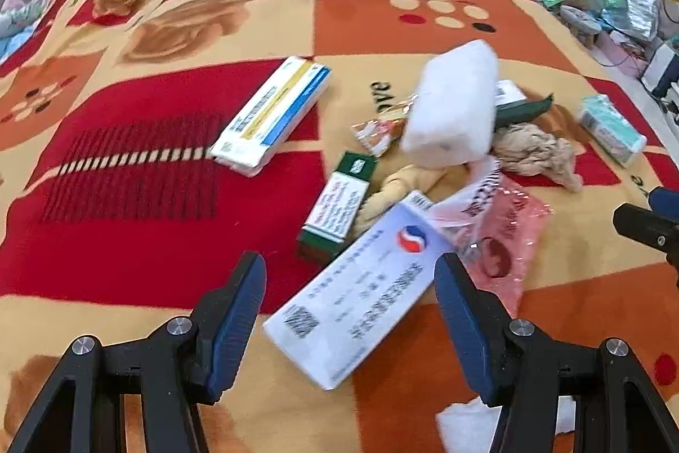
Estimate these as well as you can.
Taking min over x of the image's centre point and the pink wrapper, which would be picked, the centre or the object? Return JSON. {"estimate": "the centre"}
Reading the picture as a north-up map, is the red-and-blue logo further south than the white foam block seen at x=453, y=116? Return JSON. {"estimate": "yes"}
If you scatter-plot the objects' pixel coordinates on matplotlib's default y-up axes without inverting them, which of the pink wrapper or the white foam block seen at x=453, y=116 is plotted higher? Return JSON. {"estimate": "the pink wrapper"}
If this photo were turned upside down, which would then appear lower in it: the pink wrapper or the crumpled white tissue? Return JSON. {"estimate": "the pink wrapper"}
If pixel size alone were used to judge real size, would that method overestimate or underestimate the crumpled white tissue relative to the pink wrapper? Return JSON. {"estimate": "overestimate"}
